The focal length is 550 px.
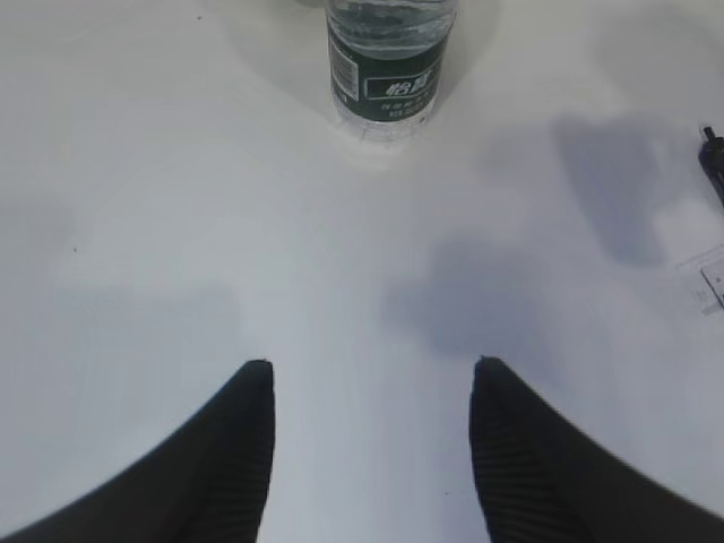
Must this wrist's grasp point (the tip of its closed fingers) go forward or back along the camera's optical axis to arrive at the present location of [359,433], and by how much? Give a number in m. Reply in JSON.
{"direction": "forward", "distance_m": 0.159}

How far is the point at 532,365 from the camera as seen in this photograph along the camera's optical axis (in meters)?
0.289

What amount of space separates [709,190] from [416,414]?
211mm

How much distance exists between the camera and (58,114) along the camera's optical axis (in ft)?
1.101

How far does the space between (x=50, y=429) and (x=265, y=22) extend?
0.867 ft

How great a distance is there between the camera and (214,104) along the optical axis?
33.8 cm

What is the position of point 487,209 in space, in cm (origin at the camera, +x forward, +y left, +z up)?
(31.7, -7.1, 2.4)

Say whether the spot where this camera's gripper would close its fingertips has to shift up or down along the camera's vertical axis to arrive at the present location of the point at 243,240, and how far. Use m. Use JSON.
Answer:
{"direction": "up", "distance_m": 0.039}

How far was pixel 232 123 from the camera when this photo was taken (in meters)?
0.334

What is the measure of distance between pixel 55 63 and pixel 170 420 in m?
0.231

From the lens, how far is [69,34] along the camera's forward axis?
353 millimetres

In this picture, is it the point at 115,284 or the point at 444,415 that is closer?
the point at 444,415

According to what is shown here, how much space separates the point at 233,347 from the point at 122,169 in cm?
12.6

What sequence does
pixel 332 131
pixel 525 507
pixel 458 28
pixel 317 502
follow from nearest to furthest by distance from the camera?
pixel 525 507, pixel 317 502, pixel 332 131, pixel 458 28

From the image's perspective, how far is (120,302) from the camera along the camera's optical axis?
0.301 metres

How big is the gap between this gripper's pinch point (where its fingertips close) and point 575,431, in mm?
45

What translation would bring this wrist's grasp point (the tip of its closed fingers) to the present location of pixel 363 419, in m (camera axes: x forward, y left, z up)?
(0.161, 0.002, -0.052)

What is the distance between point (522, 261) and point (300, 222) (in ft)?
0.411

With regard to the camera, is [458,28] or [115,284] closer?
[115,284]

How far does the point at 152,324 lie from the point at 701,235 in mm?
304

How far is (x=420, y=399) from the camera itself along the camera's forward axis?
0.284 m

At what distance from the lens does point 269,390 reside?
11.2cm

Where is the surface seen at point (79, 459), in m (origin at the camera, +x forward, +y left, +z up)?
(0.277, 0.139, -0.102)

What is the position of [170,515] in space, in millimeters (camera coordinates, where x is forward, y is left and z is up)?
(66, 23, -31)

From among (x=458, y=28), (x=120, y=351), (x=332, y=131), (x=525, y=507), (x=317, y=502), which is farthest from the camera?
(x=458, y=28)

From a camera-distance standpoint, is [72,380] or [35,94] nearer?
[72,380]

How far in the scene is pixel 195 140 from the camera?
1.085 ft
